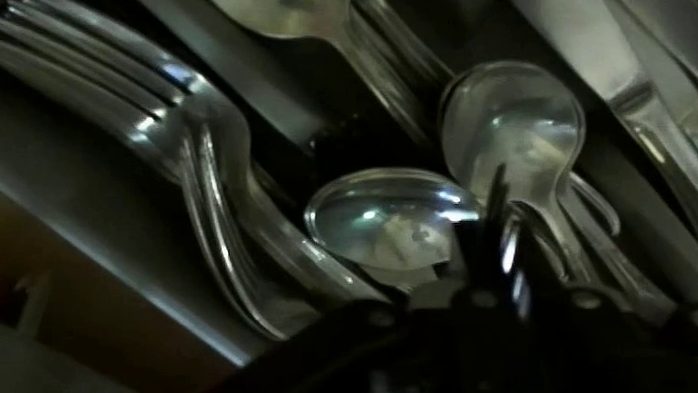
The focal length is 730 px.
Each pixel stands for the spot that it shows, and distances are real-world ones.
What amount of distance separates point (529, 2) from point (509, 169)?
49 millimetres

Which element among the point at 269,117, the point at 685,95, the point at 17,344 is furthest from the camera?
the point at 685,95

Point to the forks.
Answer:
(208, 119)

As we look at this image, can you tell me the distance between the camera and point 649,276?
0.27 metres

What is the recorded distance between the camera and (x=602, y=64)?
0.721ft

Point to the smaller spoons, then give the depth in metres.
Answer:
(393, 214), 0.217 metres

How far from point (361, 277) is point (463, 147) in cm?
5.7

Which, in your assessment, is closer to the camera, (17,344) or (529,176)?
(17,344)

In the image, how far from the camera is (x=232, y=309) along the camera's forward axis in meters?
0.22

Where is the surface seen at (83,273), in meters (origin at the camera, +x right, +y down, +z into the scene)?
(-0.087, 0.025, 0.241)

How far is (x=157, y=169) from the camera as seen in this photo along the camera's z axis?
0.714ft

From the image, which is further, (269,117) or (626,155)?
(626,155)

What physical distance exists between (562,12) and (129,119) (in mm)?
127

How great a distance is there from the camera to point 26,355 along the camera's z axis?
0.18 meters

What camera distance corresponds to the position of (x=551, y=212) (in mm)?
239

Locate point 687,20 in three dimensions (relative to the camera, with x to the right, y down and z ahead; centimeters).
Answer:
(10.3, -5.4, 22.3)

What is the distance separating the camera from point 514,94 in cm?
19.8

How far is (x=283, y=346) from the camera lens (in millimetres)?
113

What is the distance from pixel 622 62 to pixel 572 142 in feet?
0.09
